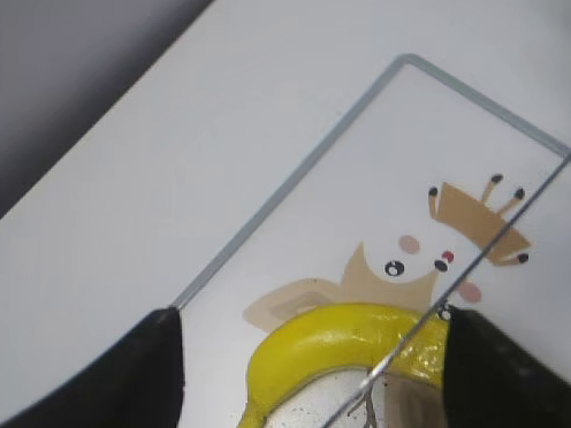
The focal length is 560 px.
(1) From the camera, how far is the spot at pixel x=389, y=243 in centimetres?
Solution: 35.2
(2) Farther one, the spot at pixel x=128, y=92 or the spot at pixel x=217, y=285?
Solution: spot at pixel x=128, y=92
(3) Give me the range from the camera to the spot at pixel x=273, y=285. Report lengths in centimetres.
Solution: 35.7
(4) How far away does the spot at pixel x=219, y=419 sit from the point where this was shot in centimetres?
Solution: 33.5
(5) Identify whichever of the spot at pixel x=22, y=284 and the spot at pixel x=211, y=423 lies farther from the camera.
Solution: spot at pixel x=22, y=284
